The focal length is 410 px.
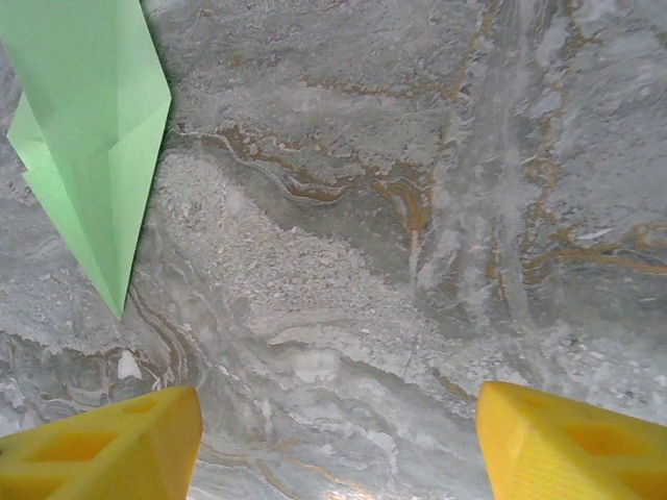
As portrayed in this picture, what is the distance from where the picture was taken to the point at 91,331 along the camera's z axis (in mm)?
265

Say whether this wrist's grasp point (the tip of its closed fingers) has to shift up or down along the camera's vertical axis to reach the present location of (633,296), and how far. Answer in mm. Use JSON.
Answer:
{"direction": "up", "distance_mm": 20}

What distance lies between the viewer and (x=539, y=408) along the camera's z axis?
76 millimetres

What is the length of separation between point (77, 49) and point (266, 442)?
0.261m

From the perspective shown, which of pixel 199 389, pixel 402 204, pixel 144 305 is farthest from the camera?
pixel 144 305

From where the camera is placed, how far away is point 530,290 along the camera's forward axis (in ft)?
0.486

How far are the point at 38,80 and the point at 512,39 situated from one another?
0.278 m

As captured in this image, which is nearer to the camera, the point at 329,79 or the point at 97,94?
the point at 329,79

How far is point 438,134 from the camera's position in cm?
16.5

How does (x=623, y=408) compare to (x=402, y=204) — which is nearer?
(x=623, y=408)

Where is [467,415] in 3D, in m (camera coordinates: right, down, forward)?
(0.052, 0.064, 0.157)

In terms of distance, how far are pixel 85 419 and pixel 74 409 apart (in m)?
0.248

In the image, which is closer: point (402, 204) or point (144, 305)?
point (402, 204)

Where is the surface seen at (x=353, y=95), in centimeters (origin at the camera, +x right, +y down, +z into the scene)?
(0.8, -7.0, 18.2)

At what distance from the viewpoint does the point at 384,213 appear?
0.175 m

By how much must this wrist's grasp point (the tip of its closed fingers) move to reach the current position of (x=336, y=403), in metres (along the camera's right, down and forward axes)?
(0.000, 0.034, 0.090)

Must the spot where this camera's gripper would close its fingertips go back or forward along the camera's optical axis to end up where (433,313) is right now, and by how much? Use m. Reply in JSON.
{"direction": "forward", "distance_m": 0.071}

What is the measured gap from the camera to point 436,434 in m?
0.163

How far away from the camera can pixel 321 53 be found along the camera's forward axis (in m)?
0.190

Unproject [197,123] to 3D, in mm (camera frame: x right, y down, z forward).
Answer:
(-76, -71, 225)

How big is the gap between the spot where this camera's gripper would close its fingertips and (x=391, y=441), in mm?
93

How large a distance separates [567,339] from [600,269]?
27 millimetres

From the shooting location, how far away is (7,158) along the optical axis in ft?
1.040

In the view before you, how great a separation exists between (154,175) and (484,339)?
200mm

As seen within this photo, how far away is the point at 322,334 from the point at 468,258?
0.241 feet

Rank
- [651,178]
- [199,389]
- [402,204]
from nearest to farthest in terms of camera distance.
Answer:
[651,178] → [402,204] → [199,389]

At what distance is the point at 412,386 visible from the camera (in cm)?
16.8
